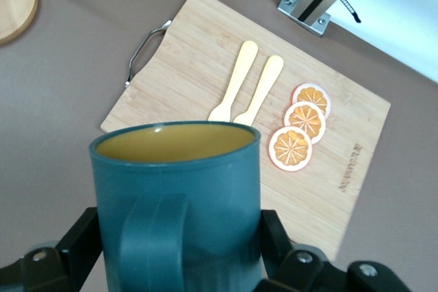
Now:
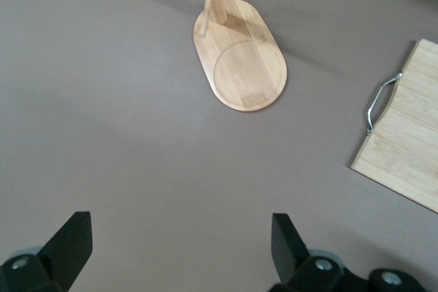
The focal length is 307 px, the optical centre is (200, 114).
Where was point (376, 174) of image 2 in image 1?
hidden
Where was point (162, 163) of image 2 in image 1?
out of view
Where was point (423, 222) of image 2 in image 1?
hidden
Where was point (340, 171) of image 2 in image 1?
[87, 133]
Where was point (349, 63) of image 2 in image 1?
[118, 6]
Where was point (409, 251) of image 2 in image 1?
hidden
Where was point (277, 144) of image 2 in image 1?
[6, 94]
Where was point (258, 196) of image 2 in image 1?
out of view
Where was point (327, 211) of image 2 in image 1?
[62, 187]
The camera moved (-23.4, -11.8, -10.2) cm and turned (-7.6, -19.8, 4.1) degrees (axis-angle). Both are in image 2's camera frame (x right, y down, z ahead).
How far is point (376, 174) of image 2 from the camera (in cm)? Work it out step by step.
Same point in image 1: hidden, so can't triangulate
Estimated depth ≈ 47.8 cm
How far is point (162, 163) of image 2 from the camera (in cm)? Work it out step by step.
Same point in image 1: out of view, so can't triangulate
Estimated depth ≈ 56.3 cm
